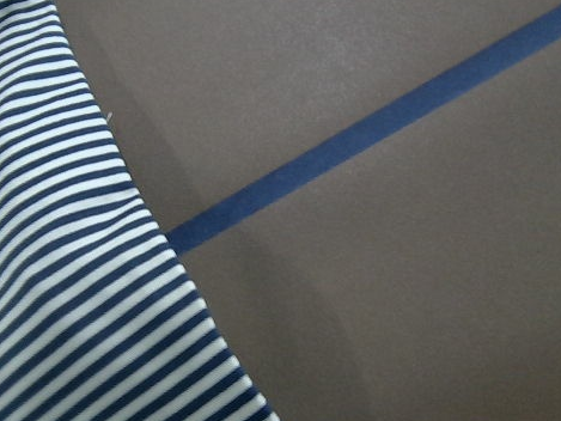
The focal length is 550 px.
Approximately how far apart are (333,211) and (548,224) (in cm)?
6.6

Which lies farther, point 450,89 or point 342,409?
point 450,89

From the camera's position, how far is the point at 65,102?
197 millimetres

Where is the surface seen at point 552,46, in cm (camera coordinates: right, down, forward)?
(9.0, -5.4, 18.4)

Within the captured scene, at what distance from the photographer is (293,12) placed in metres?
0.208

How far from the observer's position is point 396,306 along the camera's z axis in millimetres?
171

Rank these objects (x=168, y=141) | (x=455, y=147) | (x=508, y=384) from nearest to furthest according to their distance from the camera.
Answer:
1. (x=508, y=384)
2. (x=455, y=147)
3. (x=168, y=141)

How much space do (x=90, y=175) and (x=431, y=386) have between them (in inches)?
5.01

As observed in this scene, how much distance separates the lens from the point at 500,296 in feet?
0.545

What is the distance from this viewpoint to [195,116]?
204mm

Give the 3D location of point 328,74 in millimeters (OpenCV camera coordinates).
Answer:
(17, -48, 198)

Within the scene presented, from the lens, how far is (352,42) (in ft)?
0.654

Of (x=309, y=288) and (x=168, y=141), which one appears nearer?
(x=309, y=288)

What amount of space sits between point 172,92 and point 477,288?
128mm

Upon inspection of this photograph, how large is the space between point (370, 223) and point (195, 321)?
0.064 metres

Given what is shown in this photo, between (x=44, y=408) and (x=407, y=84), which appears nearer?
(x=44, y=408)

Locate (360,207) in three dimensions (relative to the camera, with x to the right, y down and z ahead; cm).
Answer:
(2.6, -0.1, 18.2)

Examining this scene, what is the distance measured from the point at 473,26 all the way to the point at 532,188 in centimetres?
6.1

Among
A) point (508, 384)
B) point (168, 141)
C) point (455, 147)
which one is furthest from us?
point (168, 141)

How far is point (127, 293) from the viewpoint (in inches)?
6.47

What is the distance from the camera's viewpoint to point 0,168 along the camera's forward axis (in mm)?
189

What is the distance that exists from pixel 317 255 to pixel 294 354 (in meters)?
0.032

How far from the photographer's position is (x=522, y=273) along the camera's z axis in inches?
6.56
